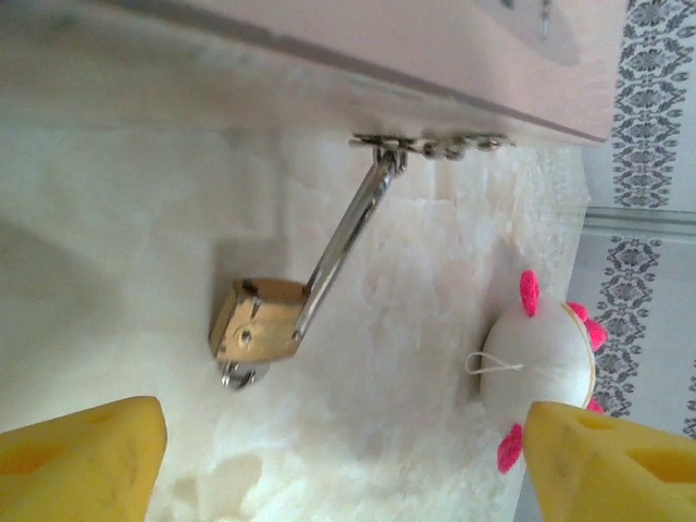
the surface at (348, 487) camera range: 22.1 cm.
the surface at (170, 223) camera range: 12.1 cm.
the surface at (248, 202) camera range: 14.2 cm.
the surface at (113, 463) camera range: 7.5 cm.
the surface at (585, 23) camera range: 9.8 cm.
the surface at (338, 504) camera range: 21.5 cm.
